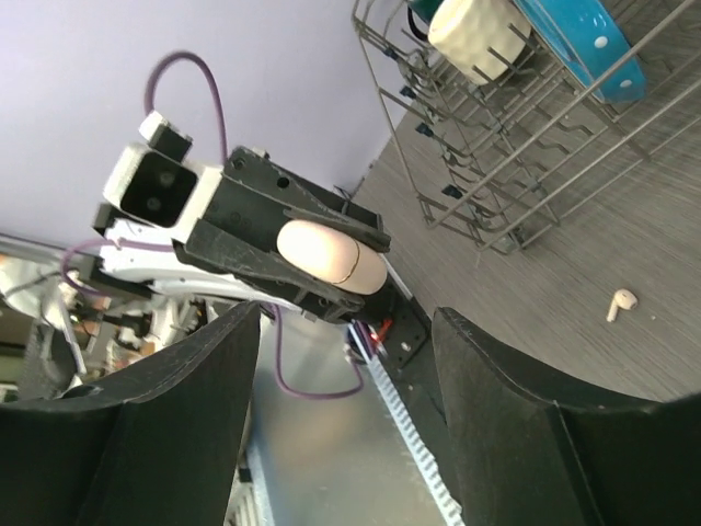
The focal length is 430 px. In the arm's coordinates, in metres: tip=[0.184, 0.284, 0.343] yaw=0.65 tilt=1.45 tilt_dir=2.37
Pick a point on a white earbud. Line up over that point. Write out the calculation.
White earbud: pixel (624, 300)
Going straight down, the gripper lands at: (681, 414)
Offset right in the picture ~ -0.008 m
Offset up in the picture ~ 0.094 m
Picture right, in the arm's axes = (cos(yaw), sin(yaw)) = (cos(0.65), sin(0.65)) = (0.796, 0.605)
Picture up, in the arm's axes = (-sin(yaw), cos(yaw)) = (-0.605, 0.796)
Move = offset right * picture right + offset up * picture up = -0.008 * (0.796, 0.605) + 0.094 * (-0.605, 0.796) = (-0.063, 0.070) m
New position = tip + move = (0.184, 0.284) + (-0.063, 0.070) = (0.121, 0.354) m
Length of the move = sqrt((-0.063)**2 + 0.070**2) = 0.094 m
Lined up before moving (within 0.02 m)? 0.094 >= 0.02, so no
